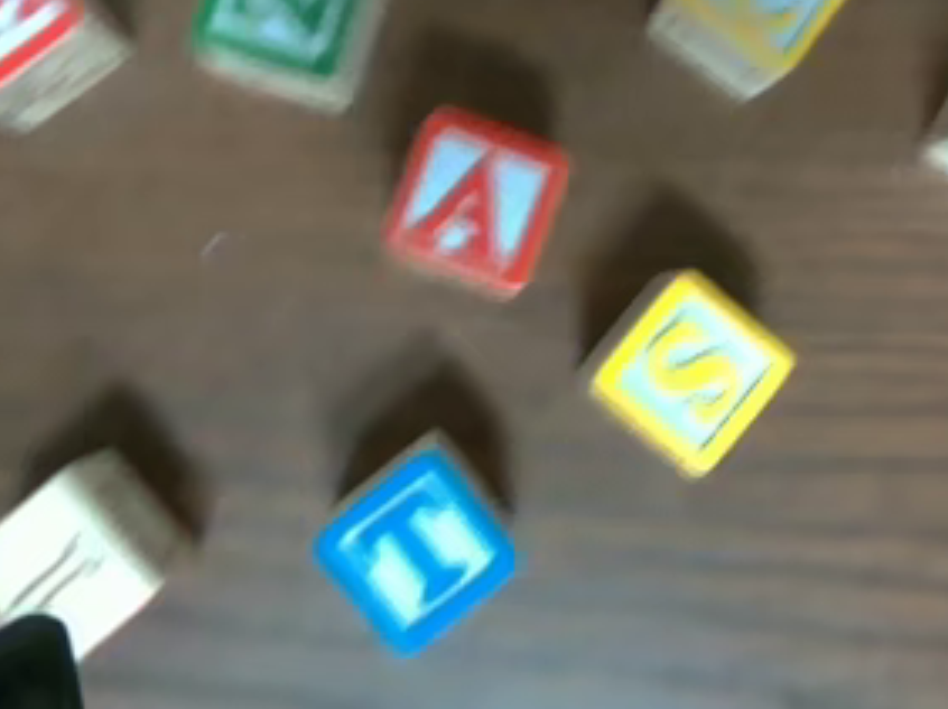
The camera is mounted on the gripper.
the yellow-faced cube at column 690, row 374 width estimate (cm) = 3.2
